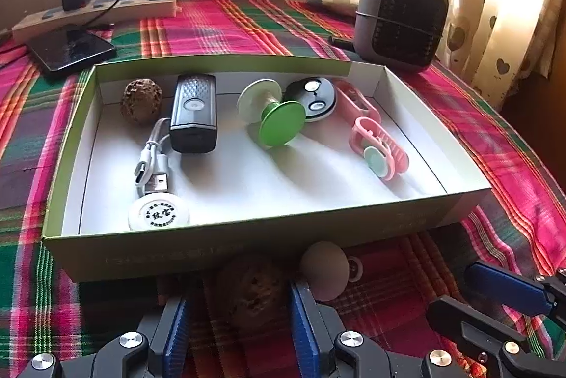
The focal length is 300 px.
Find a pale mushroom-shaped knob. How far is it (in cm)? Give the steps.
Location: (326, 266)
Opposite edges: (312, 244), (340, 295)
Span in pixels = √((340 - 312)² + (295 - 244)²) = 58 px
Actual span ≈ 2.4 cm
Depth = focal length × actual span / span in pixels = 300 × 2.4 / 58 = 12.4 cm
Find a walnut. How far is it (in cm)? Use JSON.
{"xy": [257, 293], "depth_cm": 11.0}
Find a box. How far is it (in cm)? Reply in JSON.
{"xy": [191, 259], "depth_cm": 12.1}
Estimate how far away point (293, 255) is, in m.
0.14
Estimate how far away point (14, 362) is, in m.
0.09
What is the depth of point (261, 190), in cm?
16.6
